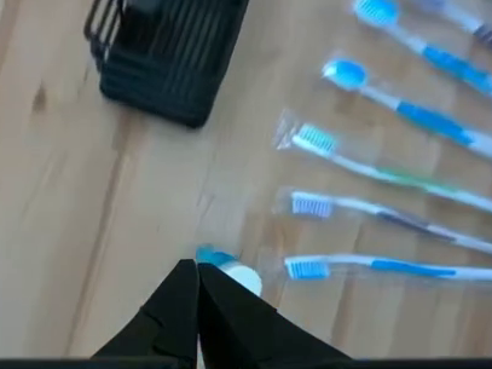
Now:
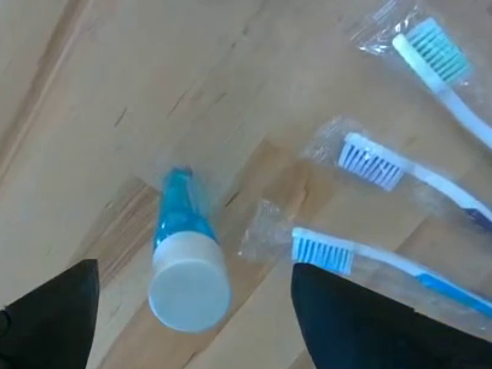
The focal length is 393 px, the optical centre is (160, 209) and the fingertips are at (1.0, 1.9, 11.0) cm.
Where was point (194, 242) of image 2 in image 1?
[236, 263]
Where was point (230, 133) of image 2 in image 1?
[225, 215]
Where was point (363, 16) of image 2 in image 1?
[272, 133]
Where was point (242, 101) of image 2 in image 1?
[225, 195]
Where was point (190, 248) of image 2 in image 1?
[237, 264]
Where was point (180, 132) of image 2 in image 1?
[195, 223]
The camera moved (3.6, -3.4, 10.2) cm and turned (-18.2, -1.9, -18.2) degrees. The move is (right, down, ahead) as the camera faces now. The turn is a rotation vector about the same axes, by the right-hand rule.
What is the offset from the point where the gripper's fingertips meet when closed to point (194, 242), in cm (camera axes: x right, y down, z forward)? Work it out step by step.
Match in image 1: (236, 263)
Lens distortion: small
With the camera's turn undone = (236, 263) rotated by (18.2, 1.9, 18.2) degrees = (248, 163)
Disparity in y = 163 - 242 = -79 px
Pixels from centre = 163 - 209 = -46 px
Depth = (focal length * move down - pixels from centre * move ahead) / disparity = (393 * (-3.4) - (-46) * 10.2) / (-79) = (-1336.2 - (-469.2)) / (-79) = -867 / (-79) = 11.0 cm
Right of the camera = (x - centre x) * depth / focal length = (194 - 160) * 11.0 / 393 = 1.0 cm
Down from the camera = (y - centre y) * depth / focal length = (242 - 209) * 11.0 / 393 = 0.9 cm
From the fingertips = (right, down, depth) - fingertips = (1.0, 0.9, 11.0) - (1.0, 1.9, 11.0) = (0.0, -1.0, 0.0) cm
Would the fingertips close on that exact spot? yes
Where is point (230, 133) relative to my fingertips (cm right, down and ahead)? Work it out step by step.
Match in image 1: (225, 215)
Lens distortion: small
With the camera's turn undone = (225, 215) rotated by (18.2, 1.9, 18.2) degrees = (256, 112)
Disparity in x = 256 - 230 = 26 px
Pixels from centre = 256 - 160 = 96 px
Depth = (focal length * move right - pixels from centre * move ahead) / disparity = (393 * 3.6 - 96 * 10.2) / 26 = (1414.8 - 979.2) / 26 = 435.6 / 26 = 16.8 cm
Right of the camera = (x - centre x) * depth / focal length = (230 - 160) * 16.8 / 393 = 3.0 cm
Down from the camera = (y - centre y) * depth / focal length = (133 - 209) * 16.8 / 393 = -3.2 cm
From the fingertips = (right, down, depth) - fingertips = (3.0, -3.2, 16.8) - (1.0, 1.9, 11.0) = (2.0, -5.1, 5.8) cm
Would the fingertips close on that exact spot? no
